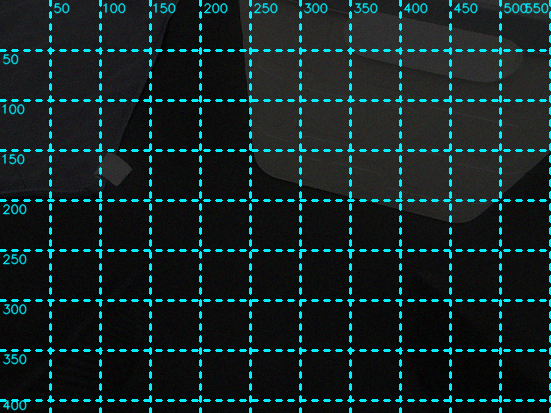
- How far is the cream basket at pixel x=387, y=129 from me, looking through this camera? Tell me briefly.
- Around 0.293 m.
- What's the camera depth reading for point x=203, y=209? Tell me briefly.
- Close to 0.370 m.
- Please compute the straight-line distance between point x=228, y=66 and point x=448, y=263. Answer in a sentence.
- It comes to 0.301 m.
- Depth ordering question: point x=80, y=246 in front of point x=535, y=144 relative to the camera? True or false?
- false
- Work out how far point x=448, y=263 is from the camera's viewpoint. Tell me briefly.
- About 0.353 m from the camera.
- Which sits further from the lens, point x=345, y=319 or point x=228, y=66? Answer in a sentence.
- Point x=228, y=66 is the more distant one.
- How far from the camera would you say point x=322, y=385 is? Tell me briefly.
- 0.297 m from the camera.
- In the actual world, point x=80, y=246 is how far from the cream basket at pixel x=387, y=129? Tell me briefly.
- Best guess: 0.253 m.
